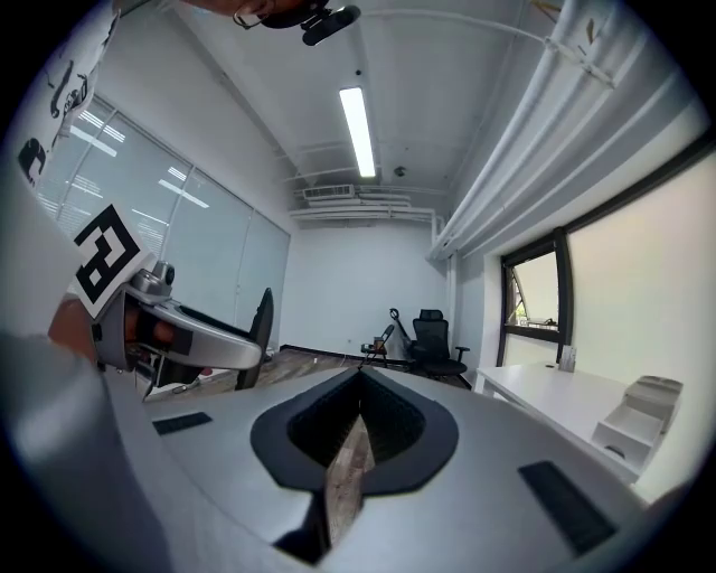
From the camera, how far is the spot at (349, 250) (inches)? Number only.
127.4
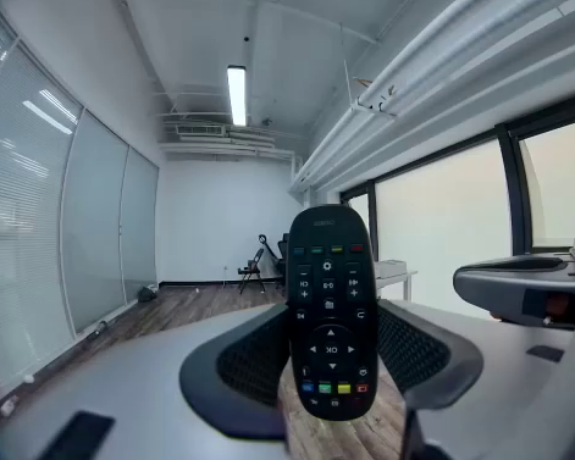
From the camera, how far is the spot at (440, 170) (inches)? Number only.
48.3
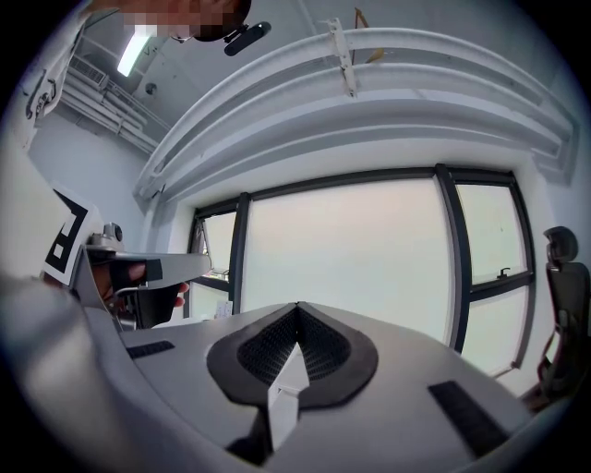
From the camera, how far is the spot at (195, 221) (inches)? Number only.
63.2
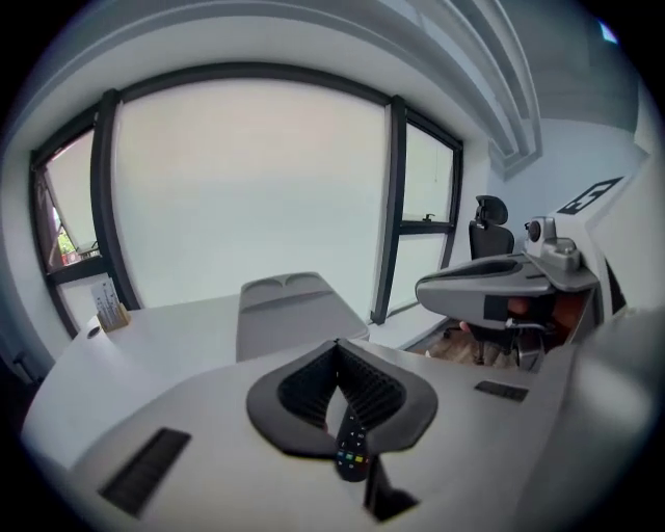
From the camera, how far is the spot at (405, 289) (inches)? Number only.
56.5
